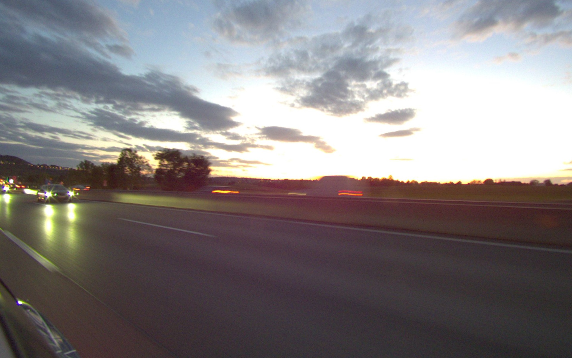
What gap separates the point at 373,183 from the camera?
2328 centimetres

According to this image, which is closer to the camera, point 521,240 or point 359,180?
point 521,240

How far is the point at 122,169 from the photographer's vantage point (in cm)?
7959

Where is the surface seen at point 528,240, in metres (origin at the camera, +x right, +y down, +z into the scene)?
(5.84, 1.43, 7.02)

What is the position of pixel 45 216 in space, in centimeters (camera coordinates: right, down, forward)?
(-1133, 180, 1428)

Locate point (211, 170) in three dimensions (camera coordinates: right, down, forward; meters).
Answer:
(-13.44, -1.41, 56.99)

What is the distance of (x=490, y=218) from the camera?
770 cm

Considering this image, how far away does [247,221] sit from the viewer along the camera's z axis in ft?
37.5

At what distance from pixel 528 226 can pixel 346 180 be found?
1723 centimetres

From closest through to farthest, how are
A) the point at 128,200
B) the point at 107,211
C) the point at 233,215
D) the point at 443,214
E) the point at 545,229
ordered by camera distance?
the point at 545,229 → the point at 443,214 → the point at 233,215 → the point at 107,211 → the point at 128,200

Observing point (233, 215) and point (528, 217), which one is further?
point (233, 215)

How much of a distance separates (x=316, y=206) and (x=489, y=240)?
18.2ft

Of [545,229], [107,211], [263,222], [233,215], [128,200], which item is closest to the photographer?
[545,229]

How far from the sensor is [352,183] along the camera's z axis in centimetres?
2400

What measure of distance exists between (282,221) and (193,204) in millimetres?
7477

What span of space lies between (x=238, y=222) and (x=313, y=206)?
2.90 metres

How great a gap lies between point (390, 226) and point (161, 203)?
48.6 ft

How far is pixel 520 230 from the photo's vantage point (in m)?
7.23

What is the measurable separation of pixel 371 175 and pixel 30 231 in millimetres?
20594

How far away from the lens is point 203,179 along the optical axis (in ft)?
184

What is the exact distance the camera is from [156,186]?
68.3 m

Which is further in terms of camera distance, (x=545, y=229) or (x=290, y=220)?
(x=290, y=220)

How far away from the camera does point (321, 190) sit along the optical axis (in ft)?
85.2
